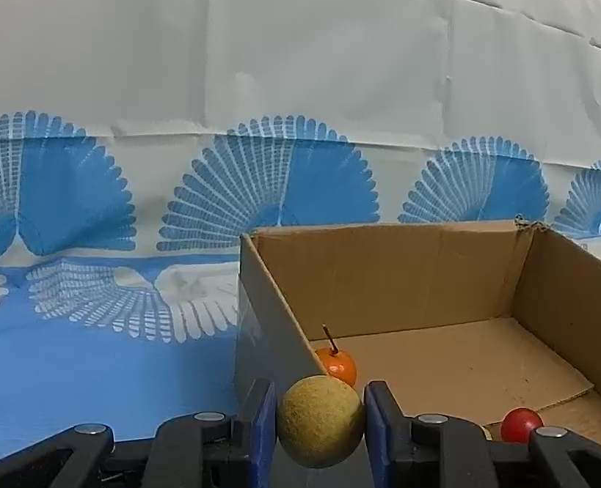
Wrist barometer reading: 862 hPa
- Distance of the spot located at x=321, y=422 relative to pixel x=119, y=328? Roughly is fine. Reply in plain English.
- Roughly 386 mm in a straight line.
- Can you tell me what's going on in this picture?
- A dark two-fingered gripper holds a round yellowish object in front of an open cardboard box containing small orange and red round items, with a blue and white patterned cloth behind.
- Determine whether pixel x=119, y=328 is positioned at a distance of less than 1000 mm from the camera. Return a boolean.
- true
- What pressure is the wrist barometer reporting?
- 862 hPa
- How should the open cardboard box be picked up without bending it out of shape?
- Support it from underneath or by two opposite sides, and avoid squeezing its thin walls.
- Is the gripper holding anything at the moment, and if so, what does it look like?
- Yes, it has a round, yellowish-tan ball-like object between its two fingers.
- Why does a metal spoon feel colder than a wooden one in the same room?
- Metal conducts heat away from your hand faster than wood does, so it feels colder even at the same temperature.
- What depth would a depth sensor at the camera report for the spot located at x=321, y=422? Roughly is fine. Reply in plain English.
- The spot located at x=321, y=422 sits about 132 mm away.
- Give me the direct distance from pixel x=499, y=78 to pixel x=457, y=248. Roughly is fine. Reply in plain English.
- Straight line: 382 mm.
